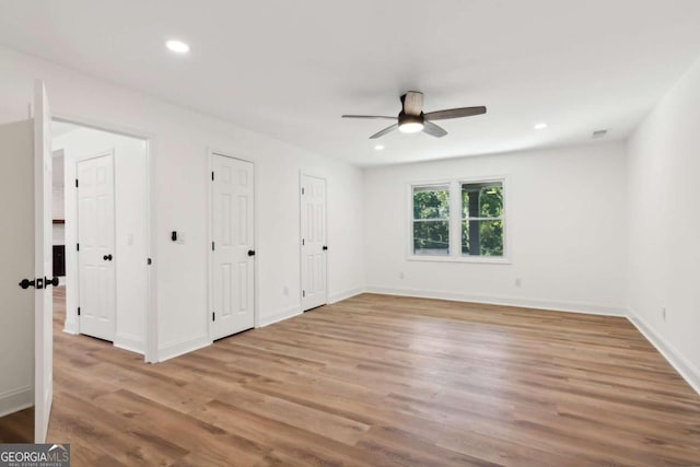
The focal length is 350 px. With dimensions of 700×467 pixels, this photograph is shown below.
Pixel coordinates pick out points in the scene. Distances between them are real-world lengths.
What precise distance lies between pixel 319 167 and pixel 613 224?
4570 millimetres

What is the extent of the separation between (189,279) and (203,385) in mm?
1248

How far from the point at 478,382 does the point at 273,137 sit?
3829 mm

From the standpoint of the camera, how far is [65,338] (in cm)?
413

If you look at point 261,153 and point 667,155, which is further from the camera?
point 261,153

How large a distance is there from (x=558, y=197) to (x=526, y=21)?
13.4ft

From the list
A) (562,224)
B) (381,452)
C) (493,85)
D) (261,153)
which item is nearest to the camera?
(381,452)

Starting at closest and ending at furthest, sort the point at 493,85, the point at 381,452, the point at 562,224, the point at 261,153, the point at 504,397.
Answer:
1. the point at 381,452
2. the point at 504,397
3. the point at 493,85
4. the point at 261,153
5. the point at 562,224

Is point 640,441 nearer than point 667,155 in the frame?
Yes

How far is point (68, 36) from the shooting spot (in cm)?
233

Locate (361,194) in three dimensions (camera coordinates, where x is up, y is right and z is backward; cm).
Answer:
(81, 24, -721)

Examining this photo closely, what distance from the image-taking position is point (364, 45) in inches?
96.8

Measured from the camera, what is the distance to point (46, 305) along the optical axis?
86.7 inches

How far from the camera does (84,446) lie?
2055 millimetres

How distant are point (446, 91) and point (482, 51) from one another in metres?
0.70

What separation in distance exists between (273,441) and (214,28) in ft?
8.51

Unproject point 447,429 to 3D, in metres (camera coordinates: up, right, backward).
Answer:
(-1.23, 0.62, -2.21)

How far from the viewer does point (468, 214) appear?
6328 millimetres

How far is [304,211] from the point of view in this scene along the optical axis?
556cm

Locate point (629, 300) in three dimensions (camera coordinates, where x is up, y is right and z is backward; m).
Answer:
(-0.94, 3.95, -4.97)

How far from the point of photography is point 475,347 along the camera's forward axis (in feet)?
12.4

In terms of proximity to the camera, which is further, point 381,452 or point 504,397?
point 504,397

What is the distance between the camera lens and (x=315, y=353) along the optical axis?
3.62m
